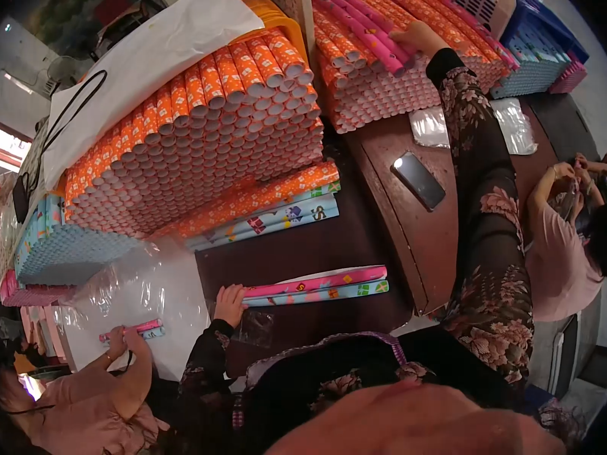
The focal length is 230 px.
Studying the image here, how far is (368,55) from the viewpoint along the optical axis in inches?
13.54

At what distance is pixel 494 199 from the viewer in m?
0.186

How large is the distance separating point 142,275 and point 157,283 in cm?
7.4

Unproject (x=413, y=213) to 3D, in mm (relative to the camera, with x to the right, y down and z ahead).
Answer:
(284, -36, 554)

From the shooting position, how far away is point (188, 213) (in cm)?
62.6

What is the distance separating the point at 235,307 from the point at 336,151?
1.810ft

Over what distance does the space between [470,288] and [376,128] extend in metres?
0.534

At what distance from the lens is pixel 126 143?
28.4 cm

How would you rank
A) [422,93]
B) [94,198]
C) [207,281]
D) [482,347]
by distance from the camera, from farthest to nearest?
[207,281], [422,93], [94,198], [482,347]

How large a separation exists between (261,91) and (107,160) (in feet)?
0.965

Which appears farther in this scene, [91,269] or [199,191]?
[91,269]

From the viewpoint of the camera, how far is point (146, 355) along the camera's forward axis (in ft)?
1.934

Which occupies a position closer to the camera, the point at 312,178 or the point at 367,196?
the point at 312,178

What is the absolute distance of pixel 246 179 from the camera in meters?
0.570

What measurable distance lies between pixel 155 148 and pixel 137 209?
0.240m

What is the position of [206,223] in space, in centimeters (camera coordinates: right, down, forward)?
(-26.0, -1.2, 58.9)

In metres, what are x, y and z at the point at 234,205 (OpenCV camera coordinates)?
(-0.177, -0.057, 0.582)

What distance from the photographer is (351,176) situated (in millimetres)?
675

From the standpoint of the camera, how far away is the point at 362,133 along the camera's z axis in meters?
0.594

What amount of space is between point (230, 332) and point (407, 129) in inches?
30.55

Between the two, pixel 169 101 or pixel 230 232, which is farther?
pixel 230 232

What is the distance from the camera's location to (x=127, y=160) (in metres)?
0.303

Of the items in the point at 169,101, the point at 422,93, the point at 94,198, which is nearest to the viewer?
the point at 169,101
